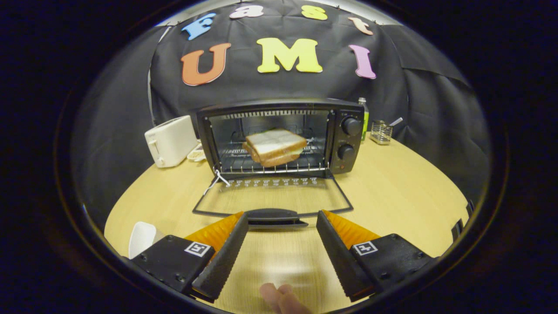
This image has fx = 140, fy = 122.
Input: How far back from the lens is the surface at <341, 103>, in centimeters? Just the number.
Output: 21.2
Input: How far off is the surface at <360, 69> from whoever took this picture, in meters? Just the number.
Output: 0.571
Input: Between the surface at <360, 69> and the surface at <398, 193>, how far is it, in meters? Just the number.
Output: 0.812
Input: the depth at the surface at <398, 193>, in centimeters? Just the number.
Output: 23.6
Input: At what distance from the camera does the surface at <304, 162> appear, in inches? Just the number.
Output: 12.2
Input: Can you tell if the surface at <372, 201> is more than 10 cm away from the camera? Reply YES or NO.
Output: YES.
